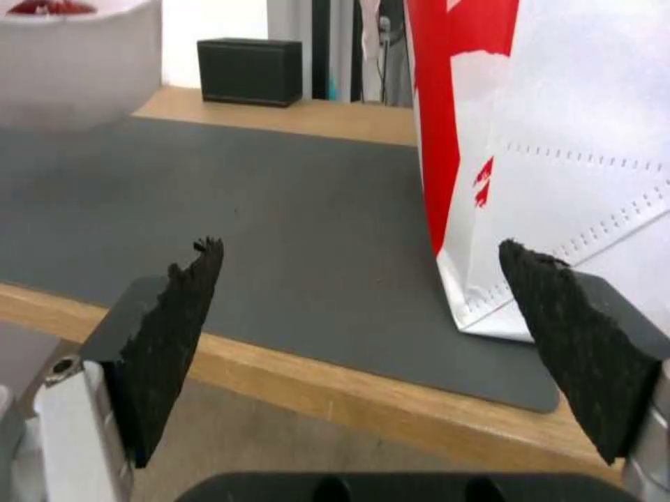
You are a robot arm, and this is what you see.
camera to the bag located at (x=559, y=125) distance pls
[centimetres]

18.2 cm

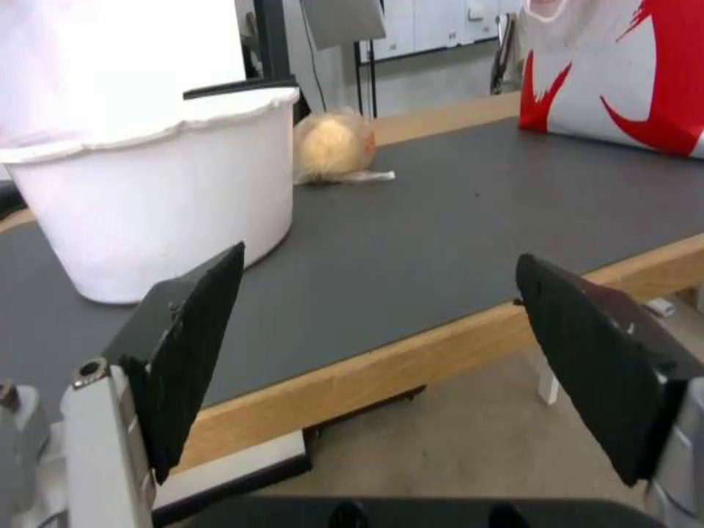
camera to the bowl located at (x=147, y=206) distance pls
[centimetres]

22.4 cm

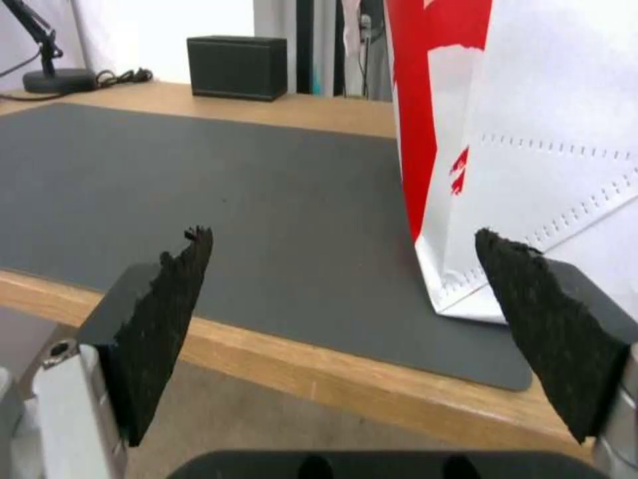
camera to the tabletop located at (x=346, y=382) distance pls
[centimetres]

21.0 cm

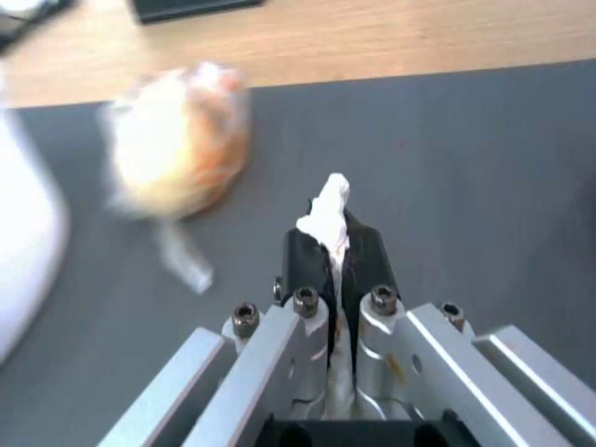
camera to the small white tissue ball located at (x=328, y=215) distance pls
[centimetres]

12.0 cm

